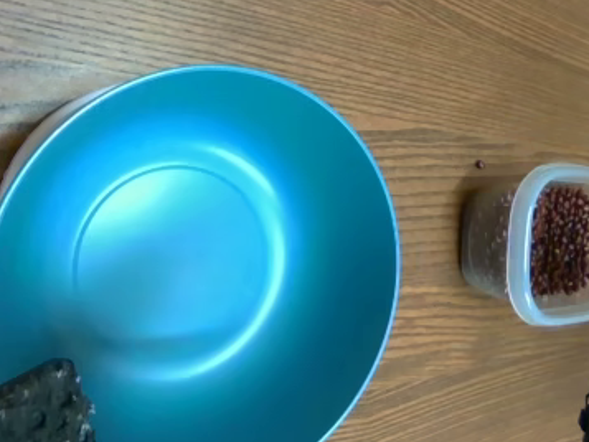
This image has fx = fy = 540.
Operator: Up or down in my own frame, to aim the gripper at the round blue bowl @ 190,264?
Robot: Down.
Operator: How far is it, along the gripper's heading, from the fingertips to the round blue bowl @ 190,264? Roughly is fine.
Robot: 0.15 m.
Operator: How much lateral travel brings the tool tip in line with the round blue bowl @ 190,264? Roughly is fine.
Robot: 0.08 m to the left.
